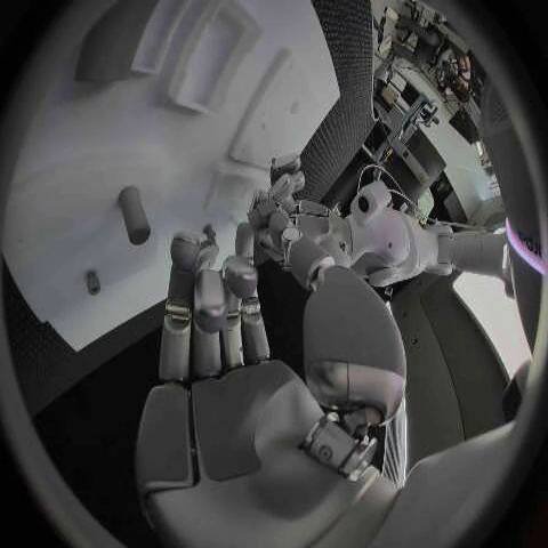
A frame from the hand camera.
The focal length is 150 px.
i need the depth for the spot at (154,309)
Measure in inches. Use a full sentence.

The range from the camera to the spot at (154,309) is 10 in.

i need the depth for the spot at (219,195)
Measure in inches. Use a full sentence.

The range from the camera to the spot at (219,195) is 7 in.

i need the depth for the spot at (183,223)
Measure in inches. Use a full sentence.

The range from the camera to the spot at (183,223) is 7 in.

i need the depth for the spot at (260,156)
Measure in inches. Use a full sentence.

The range from the camera to the spot at (260,156) is 7 in.

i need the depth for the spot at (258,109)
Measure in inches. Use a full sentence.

The range from the camera to the spot at (258,109) is 5 in.

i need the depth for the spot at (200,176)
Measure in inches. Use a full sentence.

The range from the camera to the spot at (200,176) is 6 in.

